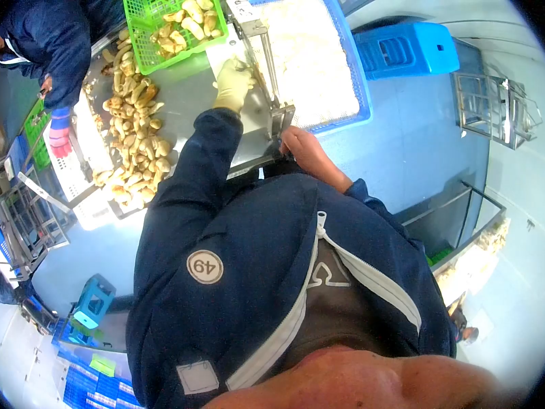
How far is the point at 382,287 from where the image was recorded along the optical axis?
13.3cm

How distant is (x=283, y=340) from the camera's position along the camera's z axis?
120mm

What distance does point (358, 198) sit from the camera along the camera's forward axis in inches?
13.91

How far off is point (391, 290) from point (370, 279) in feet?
0.07

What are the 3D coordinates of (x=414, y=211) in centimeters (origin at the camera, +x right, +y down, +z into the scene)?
(131.9, 6.0, 161.6)

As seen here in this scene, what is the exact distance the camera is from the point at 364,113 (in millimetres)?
731

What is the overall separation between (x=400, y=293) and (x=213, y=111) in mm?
384

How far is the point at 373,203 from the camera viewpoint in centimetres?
36.3

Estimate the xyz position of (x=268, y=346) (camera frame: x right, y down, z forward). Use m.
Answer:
(-0.002, 0.094, 0.116)

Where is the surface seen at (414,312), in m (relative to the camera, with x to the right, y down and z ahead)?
(0.118, 0.089, 0.126)

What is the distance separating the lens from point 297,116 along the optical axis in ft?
2.36

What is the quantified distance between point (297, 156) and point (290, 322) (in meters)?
0.32

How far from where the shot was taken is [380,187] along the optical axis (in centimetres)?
147.4

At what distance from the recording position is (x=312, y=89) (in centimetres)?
68.4

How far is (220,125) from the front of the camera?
1.122 feet

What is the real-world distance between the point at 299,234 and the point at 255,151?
1.326 ft
